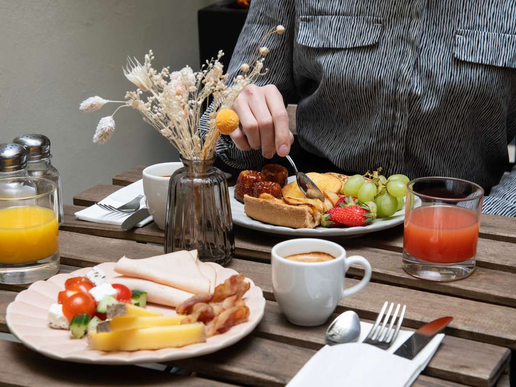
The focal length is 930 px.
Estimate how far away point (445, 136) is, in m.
1.287
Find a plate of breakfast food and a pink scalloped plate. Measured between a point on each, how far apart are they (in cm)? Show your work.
Plate of breakfast food: pixel (137, 310), depth ≈ 79.1 cm
Pink scalloped plate: pixel (78, 350), depth ≈ 76.9 cm
Difference across the image ≈ 5.6 cm
Depth difference = 79.1 - 76.9 = 2.2 cm
Total distance = sqrt(difference across the image^2 + depth difference^2) = sqrt(5.6^2 + 2.2^2) = 6.0 cm
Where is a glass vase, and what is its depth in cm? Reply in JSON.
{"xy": [199, 212], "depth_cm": 95.8}
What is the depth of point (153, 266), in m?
0.867
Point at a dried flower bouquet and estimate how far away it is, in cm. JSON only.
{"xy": [184, 100], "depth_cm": 91.5}
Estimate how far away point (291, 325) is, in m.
0.849
